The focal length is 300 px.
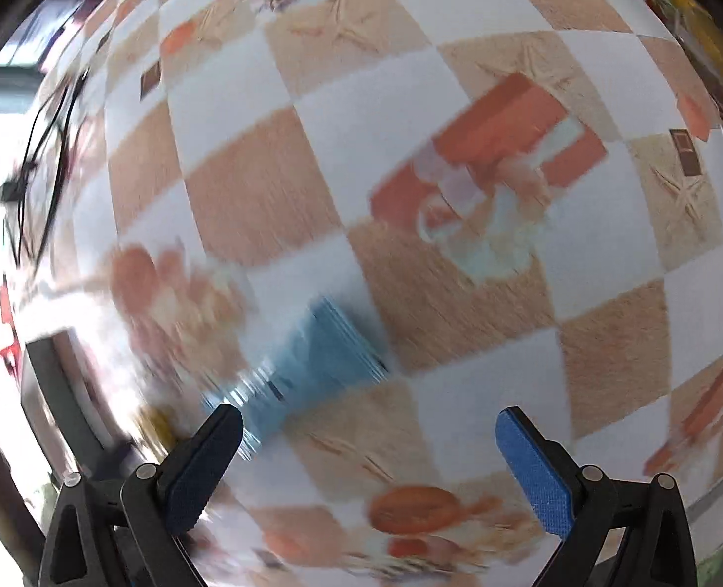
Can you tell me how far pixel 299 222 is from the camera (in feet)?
0.353

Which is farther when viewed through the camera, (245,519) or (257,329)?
(245,519)

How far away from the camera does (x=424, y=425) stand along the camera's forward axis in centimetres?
11.2

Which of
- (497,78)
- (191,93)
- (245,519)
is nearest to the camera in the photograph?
(497,78)

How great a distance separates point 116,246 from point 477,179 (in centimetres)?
18.2

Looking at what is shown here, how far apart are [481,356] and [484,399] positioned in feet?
0.060

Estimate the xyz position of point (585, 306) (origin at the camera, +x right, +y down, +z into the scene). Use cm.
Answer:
(8.3, 0.3, 9.1)

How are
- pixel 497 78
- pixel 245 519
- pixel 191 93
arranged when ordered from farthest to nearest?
pixel 245 519 → pixel 191 93 → pixel 497 78

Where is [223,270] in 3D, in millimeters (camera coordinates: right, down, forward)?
(-58, -10, 118)

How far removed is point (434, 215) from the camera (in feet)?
0.320

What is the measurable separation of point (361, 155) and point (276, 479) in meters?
0.156

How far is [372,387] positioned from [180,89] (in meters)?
0.169

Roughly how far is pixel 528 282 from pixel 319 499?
0.142m

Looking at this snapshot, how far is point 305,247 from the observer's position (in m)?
0.109

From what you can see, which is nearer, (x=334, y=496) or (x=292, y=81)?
(x=292, y=81)

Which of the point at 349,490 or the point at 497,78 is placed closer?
the point at 497,78

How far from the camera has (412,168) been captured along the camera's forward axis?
0.096 meters

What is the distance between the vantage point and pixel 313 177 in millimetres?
103

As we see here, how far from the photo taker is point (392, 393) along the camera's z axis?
0.112 m

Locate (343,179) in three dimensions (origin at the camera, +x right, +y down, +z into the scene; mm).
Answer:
(-6, -40, 101)

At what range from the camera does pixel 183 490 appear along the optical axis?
0.196 feet

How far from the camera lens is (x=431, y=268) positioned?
101 millimetres

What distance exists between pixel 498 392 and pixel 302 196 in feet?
0.340
